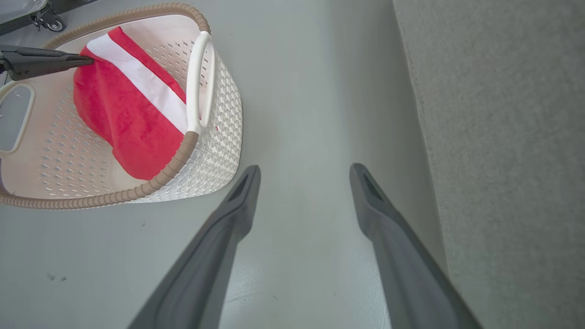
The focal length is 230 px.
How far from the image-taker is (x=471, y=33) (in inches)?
4.69

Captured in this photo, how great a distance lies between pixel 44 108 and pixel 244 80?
0.292m

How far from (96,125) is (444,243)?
46.1 centimetres

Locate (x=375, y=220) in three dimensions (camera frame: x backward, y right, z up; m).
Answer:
(-0.079, 0.030, -0.020)

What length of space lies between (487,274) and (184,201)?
363mm

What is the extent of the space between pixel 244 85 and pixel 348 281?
345 millimetres

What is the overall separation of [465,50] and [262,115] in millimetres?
288

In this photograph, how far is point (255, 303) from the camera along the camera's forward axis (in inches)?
11.55

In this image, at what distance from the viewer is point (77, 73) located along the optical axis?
0.987 feet

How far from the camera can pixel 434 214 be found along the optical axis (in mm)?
284

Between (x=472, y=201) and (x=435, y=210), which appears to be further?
(x=435, y=210)

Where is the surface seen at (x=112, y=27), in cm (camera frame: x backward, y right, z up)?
(-28.2, -23.2, 17.6)

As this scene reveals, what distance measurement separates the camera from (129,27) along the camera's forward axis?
28.4 cm

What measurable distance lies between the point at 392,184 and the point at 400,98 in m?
0.134

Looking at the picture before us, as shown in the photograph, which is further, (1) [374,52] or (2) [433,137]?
(1) [374,52]

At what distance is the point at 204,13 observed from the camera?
468 mm

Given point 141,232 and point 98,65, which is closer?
point 98,65

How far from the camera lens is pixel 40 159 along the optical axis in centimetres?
29.3

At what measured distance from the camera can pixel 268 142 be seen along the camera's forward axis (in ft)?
1.174

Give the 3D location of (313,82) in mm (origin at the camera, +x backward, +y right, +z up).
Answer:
(-374, 37, 133)

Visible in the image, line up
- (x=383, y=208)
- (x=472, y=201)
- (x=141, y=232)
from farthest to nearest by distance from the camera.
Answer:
1. (x=141, y=232)
2. (x=472, y=201)
3. (x=383, y=208)

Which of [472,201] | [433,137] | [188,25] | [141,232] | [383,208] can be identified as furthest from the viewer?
[141,232]

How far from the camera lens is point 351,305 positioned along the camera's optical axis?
273 millimetres
